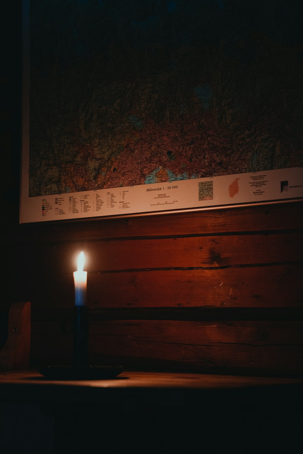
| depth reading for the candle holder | 1.1m |
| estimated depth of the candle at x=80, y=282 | 1.1m |
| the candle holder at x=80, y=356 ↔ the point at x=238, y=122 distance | 0.6m |
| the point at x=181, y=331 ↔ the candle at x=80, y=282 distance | 0.3m |
